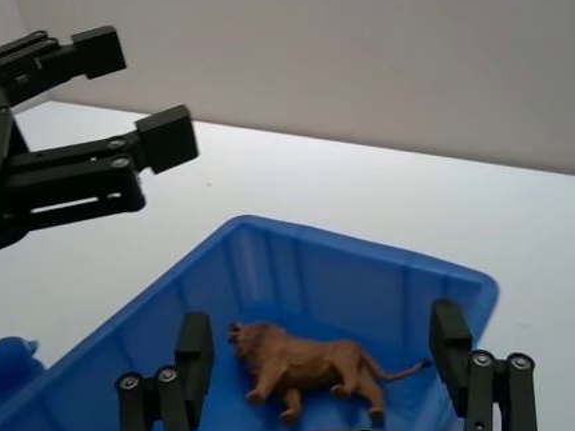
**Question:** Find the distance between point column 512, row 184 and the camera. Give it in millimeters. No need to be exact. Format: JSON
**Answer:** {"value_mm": 490}

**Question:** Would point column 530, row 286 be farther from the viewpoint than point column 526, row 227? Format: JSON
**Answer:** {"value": false}

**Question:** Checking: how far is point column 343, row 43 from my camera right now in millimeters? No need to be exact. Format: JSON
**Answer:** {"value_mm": 553}

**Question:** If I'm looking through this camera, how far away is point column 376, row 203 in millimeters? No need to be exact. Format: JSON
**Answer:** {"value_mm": 491}

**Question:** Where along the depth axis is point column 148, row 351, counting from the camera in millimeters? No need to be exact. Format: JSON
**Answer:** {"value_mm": 305}

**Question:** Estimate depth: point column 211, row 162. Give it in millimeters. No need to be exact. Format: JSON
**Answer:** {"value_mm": 605}

